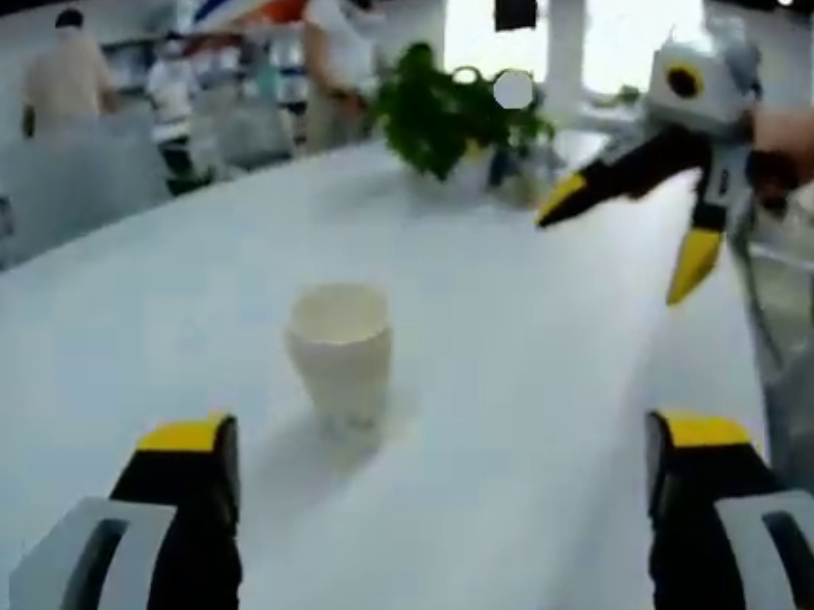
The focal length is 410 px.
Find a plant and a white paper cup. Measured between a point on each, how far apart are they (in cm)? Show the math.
Plant: at (439, 115), depth ≈ 70.0 cm
White paper cup: at (334, 353), depth ≈ 23.7 cm
Difference in the image plane ≈ 30.8 cm
Depth difference = 70.0 − 23.7 = 46.3 cm
Straight-line distance = √(difference in the image plane² + depth difference²) = √(30.8² + 46.3²) = 55.6 cm
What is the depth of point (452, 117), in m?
0.69
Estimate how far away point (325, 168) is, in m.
1.10
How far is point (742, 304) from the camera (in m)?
0.46
